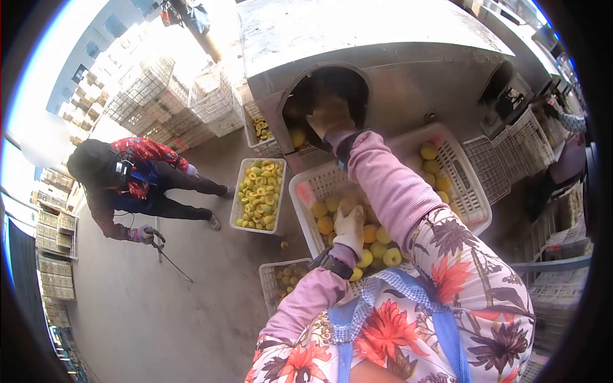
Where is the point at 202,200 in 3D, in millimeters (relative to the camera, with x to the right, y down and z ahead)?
(-938, 74, 1727)

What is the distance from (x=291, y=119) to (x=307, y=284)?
0.362m

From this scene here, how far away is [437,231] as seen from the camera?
185mm

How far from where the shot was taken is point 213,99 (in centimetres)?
144.9

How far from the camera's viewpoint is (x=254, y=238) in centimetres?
149.1

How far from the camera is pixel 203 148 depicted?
1.978 meters

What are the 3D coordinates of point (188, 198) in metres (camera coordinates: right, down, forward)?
(-1.130, 0.056, 1.766)

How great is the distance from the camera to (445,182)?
511 mm

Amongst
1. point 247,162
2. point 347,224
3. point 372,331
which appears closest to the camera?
point 372,331

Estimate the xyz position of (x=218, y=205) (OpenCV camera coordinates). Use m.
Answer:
(-0.724, 0.108, 1.655)

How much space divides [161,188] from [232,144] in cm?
101.5

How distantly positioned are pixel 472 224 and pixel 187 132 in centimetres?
229.2

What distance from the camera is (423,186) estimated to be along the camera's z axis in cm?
24.1

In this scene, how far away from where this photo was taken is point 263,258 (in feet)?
4.699

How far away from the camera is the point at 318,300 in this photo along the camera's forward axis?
0.304 m

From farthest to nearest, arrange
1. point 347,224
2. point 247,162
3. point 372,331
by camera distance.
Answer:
1. point 247,162
2. point 347,224
3. point 372,331

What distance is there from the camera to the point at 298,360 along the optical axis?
187mm

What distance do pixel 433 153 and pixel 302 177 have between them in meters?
0.472

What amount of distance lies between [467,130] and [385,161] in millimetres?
845

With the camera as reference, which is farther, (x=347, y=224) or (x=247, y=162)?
(x=247, y=162)

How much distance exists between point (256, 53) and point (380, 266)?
2.140ft
